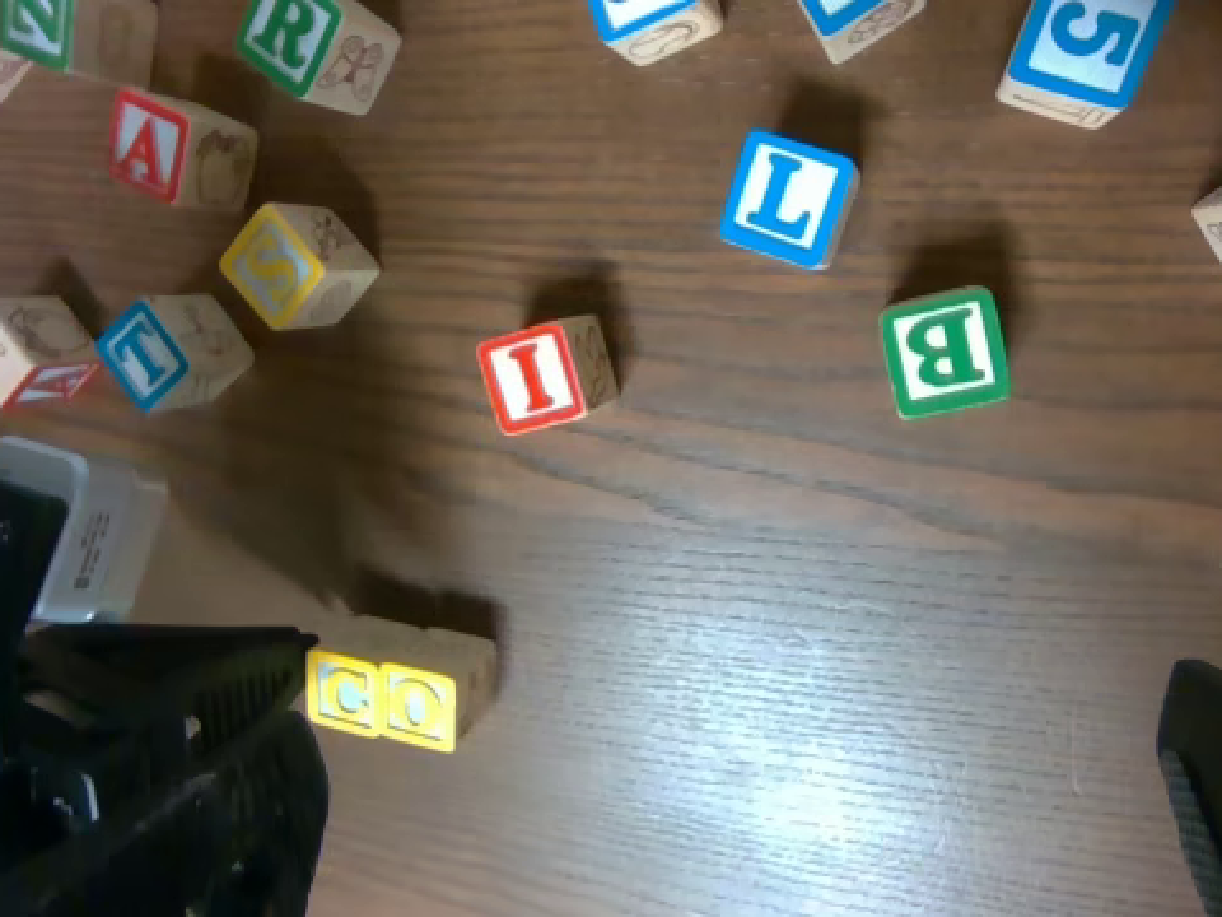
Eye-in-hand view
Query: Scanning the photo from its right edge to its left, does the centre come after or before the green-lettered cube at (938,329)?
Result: after
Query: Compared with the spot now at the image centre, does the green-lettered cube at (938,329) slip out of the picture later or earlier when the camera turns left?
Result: earlier
